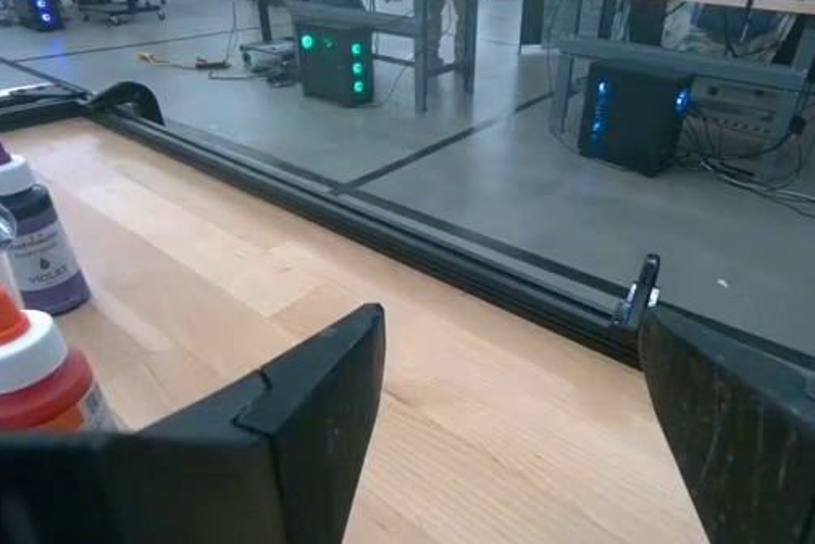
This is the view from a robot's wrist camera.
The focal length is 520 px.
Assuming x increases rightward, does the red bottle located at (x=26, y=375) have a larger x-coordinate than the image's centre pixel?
no

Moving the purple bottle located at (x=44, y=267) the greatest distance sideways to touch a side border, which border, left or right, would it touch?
right

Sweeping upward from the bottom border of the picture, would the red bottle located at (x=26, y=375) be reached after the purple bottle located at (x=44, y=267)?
no

